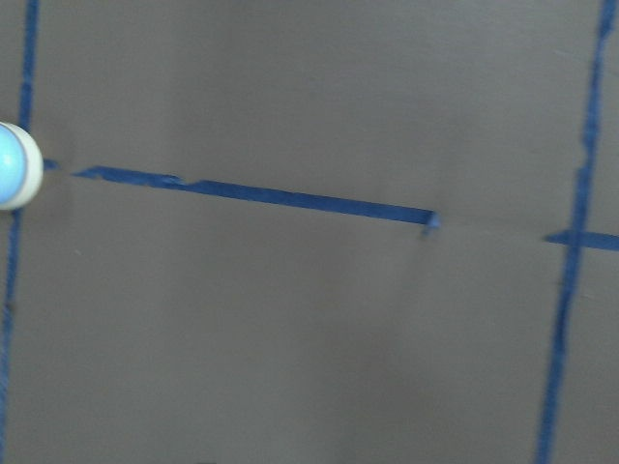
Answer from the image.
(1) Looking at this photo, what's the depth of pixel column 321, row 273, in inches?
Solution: 12.5in
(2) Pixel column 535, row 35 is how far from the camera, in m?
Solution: 0.296m
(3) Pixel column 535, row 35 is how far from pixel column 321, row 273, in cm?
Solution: 21.4cm
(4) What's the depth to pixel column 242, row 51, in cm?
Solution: 31.7cm
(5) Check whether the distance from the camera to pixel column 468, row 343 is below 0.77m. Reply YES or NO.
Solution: YES
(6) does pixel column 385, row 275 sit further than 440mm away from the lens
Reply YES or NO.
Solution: NO
